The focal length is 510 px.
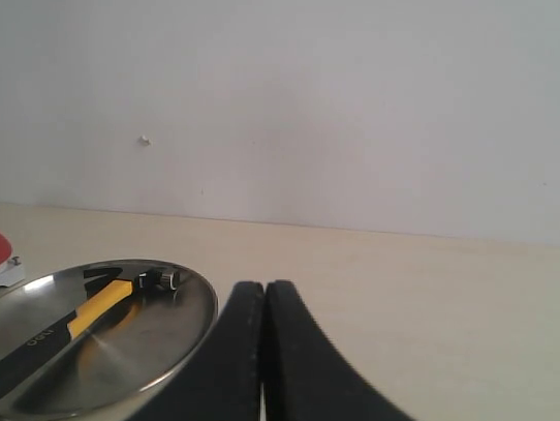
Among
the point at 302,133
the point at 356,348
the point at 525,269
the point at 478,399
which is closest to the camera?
the point at 478,399

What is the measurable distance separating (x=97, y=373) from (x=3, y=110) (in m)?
0.62

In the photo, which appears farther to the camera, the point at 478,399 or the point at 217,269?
the point at 217,269

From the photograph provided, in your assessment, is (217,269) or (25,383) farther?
(217,269)

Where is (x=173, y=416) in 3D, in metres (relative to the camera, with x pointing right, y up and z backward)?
(-0.014, -0.026, -0.068)

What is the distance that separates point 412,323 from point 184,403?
1.543 ft

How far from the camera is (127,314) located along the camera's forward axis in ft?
1.77

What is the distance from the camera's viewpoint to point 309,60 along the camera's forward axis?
66.1 centimetres

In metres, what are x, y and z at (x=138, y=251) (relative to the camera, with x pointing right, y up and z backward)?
(-0.196, -0.057, -0.707)

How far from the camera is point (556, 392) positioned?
1.370 feet

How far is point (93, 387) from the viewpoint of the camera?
0.43 metres

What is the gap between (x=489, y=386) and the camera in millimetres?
429

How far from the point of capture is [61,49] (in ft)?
2.57

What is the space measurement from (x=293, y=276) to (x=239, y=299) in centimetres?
51.0

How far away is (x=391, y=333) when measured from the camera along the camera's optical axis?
50.0cm

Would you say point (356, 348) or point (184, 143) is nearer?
point (356, 348)

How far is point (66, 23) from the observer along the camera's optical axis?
2.498 ft

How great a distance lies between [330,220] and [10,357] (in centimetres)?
45.5

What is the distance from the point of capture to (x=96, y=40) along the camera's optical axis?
758mm

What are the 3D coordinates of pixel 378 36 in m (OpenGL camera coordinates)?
(0.122, 0.214, -0.622)

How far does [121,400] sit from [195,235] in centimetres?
36.2

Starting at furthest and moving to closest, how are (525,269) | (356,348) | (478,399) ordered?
(525,269) > (356,348) > (478,399)

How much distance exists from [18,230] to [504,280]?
708 millimetres
